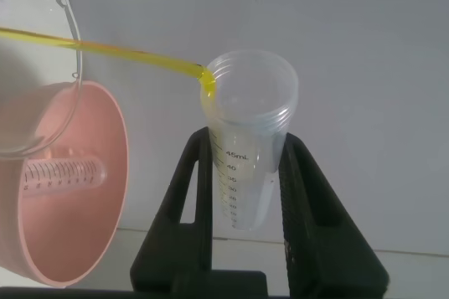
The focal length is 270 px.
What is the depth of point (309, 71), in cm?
29.0
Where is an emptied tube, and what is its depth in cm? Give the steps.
Position in the image: (53, 176)
Endpoints: (62, 158), (64, 191)
Apparent span = √((64 − 62)² + (191 − 158)²) = 33 px
Physical span ≈ 2.7 cm
Distance from the camera = focal length × physical span ÷ apparent span = 270 × 2.7 ÷ 33 = 22.1 cm
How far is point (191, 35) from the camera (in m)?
0.281
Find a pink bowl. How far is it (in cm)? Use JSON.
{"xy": [43, 234], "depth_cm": 22.1}
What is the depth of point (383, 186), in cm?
34.7
